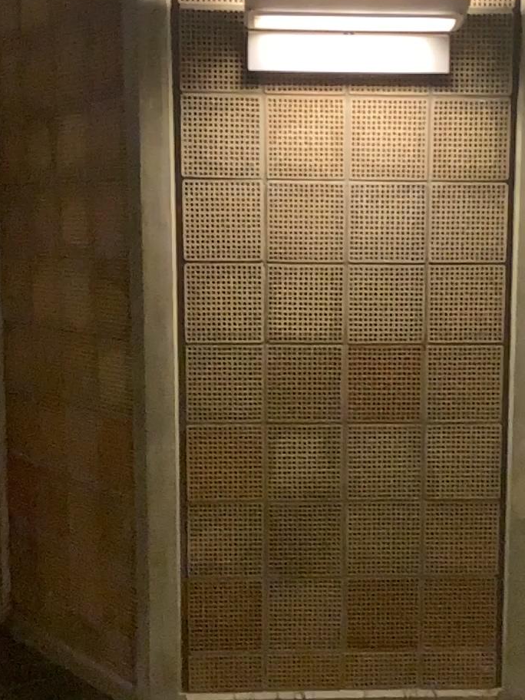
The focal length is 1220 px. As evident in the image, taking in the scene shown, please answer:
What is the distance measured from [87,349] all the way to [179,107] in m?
0.92

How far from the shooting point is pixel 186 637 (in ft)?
12.9

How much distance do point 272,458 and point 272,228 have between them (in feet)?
2.37

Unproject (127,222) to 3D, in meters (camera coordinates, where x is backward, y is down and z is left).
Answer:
(-3.84, -0.39, 0.41)

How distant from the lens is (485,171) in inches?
148

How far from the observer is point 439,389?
383 centimetres

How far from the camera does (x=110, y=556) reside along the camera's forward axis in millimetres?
4088

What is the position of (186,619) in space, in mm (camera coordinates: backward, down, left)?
(-3917, 868, 246)

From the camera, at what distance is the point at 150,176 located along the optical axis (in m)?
3.75

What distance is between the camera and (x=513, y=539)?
386 cm

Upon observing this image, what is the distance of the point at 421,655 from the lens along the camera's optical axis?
12.9 ft

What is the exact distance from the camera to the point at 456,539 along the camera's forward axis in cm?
388

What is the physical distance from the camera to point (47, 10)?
431cm

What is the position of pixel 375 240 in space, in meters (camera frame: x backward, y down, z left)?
(-3.79, -0.34, -0.35)
